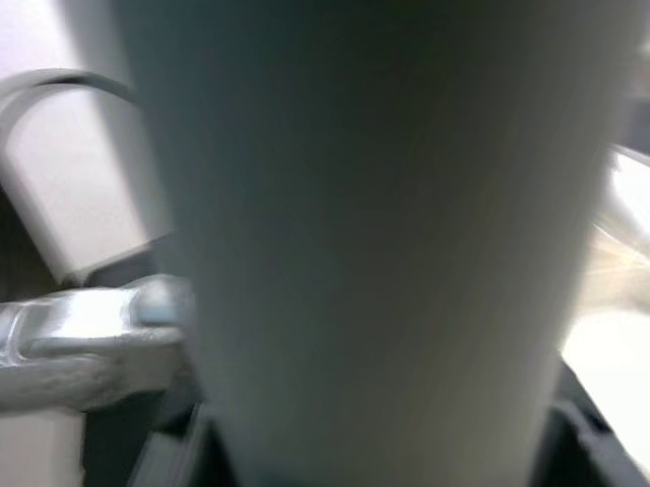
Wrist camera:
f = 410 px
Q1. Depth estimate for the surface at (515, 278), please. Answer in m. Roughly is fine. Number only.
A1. 0.05

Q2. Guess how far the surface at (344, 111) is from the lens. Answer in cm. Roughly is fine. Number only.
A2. 4

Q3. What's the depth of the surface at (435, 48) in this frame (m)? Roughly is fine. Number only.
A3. 0.04

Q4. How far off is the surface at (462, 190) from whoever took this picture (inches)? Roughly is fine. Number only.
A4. 2

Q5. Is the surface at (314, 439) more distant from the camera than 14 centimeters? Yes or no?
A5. no

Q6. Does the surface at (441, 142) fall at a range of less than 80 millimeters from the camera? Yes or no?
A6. yes

